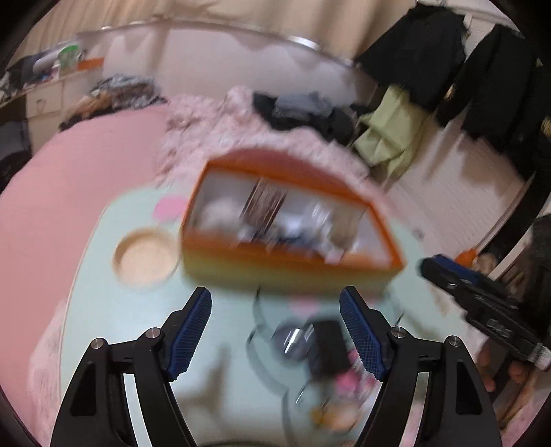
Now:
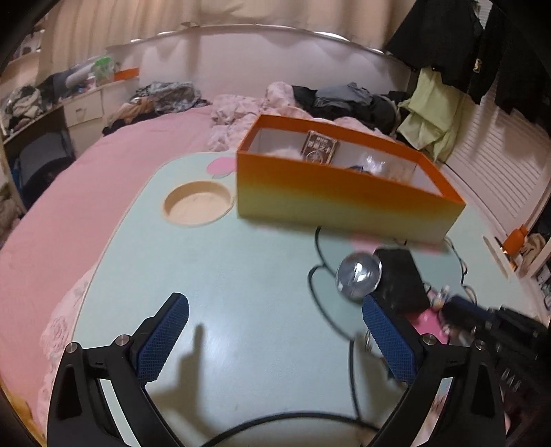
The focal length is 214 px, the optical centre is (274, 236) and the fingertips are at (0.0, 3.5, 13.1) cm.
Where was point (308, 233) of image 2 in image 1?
[249, 293]
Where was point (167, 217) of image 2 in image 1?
[118, 275]
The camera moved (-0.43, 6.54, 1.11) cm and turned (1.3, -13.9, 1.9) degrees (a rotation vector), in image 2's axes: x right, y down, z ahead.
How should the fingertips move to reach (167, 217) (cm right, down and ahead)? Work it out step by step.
Match in image 1: (118, 275)
Lens distortion: too large to triangulate
Depth ≈ 18.8 cm
Right of the camera ≈ -10.5 cm
Down from the camera ≈ -1.9 cm
From the fingertips = (right, down, depth) - fingertips = (-10.5, -1.9, 18.8) - (0.0, 3.5, 13.1) = (-10.5, -5.4, 5.7) cm
If I closed now, would that point be between the fingertips? no
